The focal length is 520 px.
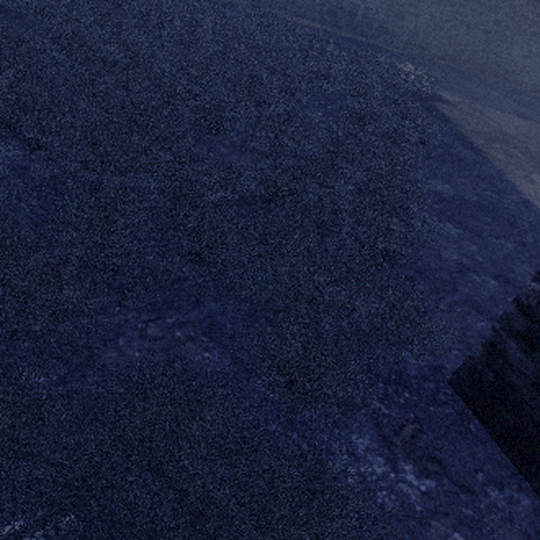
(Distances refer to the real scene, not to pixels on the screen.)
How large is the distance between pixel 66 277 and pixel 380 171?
4979 mm

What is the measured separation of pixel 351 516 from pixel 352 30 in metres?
17.7

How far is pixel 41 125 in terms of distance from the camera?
567cm

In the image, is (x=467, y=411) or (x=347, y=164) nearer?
(x=467, y=411)

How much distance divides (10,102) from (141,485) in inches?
189

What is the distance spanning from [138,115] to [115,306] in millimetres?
3045

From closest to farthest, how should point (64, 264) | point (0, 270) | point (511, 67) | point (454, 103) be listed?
point (0, 270)
point (64, 264)
point (454, 103)
point (511, 67)

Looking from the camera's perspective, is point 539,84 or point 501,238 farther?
point 539,84

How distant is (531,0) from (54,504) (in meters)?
20.9

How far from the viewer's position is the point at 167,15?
10.7m

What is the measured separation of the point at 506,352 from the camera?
431 centimetres

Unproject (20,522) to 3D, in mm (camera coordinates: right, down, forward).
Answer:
(-1286, 1310, 2686)

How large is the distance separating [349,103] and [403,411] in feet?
24.4

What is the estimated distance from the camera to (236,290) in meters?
4.81

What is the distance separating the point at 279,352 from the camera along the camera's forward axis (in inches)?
164

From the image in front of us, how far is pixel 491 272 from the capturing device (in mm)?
6946

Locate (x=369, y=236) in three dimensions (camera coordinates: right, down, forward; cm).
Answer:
(121, -40, 639)

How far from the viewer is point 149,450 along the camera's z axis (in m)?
3.17

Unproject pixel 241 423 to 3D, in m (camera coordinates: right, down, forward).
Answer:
(-0.18, 0.96, 3.25)

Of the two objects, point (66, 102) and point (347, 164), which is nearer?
point (66, 102)

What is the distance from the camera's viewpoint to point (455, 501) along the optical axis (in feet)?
12.5

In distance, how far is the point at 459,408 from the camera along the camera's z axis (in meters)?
4.62

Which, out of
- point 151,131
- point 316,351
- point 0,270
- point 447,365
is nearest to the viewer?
point 0,270
